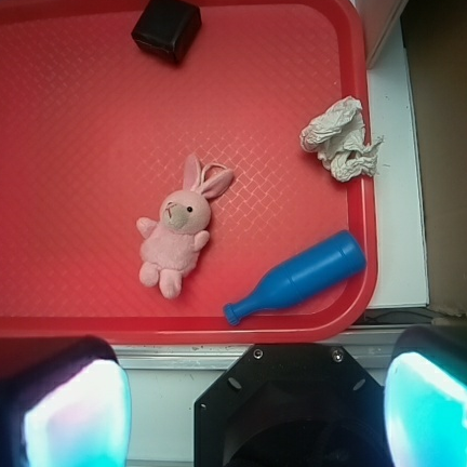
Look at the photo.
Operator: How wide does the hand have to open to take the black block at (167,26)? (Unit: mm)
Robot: 44 millimetres.
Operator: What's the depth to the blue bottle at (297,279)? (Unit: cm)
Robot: 24 centimetres.
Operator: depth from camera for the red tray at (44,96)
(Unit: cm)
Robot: 29 centimetres.
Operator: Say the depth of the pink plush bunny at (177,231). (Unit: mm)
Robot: 244 millimetres.
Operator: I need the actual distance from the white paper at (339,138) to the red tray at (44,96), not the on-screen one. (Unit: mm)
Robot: 243 millimetres.
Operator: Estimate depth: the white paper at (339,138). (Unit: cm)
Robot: 25 centimetres.
